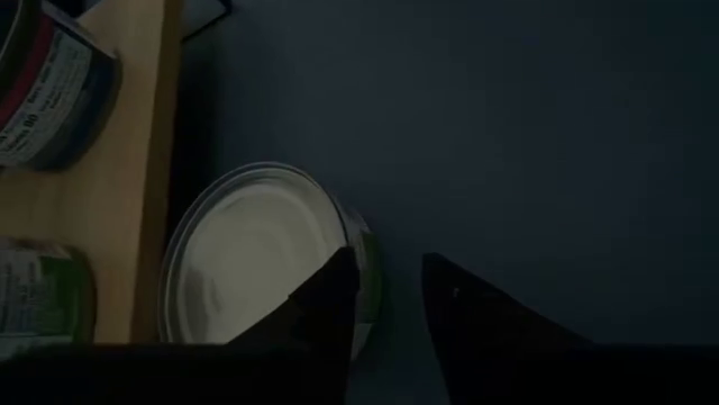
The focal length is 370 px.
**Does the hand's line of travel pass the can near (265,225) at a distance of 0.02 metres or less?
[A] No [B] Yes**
[A]

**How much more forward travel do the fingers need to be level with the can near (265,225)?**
0.021 metres

